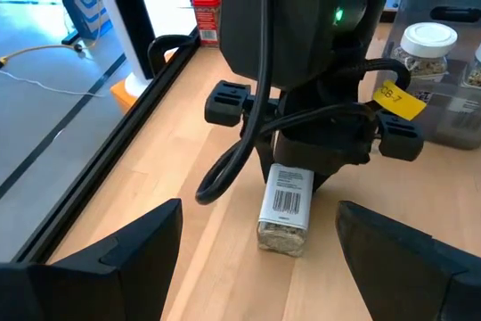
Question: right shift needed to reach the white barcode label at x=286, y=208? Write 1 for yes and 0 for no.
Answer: 1

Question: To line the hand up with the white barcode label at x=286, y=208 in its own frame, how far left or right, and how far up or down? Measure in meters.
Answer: right by 0.042 meters; down by 0.069 meters

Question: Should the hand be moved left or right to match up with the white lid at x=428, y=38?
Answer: right

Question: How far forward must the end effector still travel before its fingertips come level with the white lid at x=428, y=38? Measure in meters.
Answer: roughly 0.201 meters

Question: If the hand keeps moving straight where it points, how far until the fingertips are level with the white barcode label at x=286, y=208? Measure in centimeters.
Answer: roughly 12.9 centimeters

